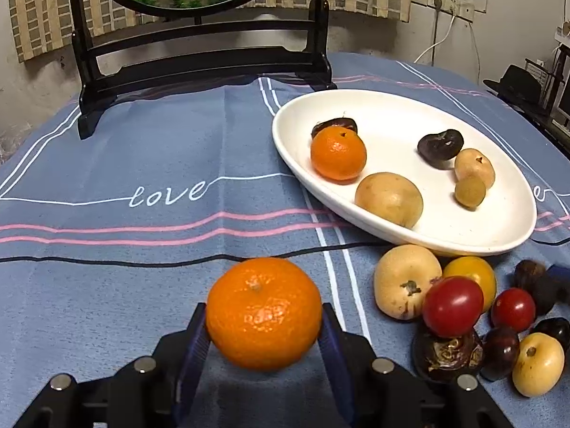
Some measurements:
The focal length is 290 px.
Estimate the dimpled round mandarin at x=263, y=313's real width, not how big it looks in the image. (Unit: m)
About 0.042m across.
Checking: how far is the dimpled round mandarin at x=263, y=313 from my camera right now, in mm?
Approximately 95mm.
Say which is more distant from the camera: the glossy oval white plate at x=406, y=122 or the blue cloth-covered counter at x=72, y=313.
The glossy oval white plate, I'd say.
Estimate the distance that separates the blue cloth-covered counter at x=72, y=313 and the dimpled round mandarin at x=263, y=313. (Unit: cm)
That's roughly 12.1cm.
